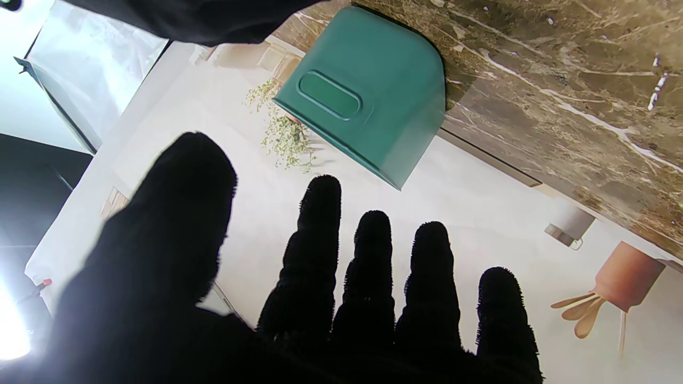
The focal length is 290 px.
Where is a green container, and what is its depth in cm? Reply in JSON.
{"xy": [368, 101], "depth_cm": 30.1}
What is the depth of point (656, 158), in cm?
24.7
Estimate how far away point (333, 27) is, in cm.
33.7
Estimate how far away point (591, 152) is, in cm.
30.5
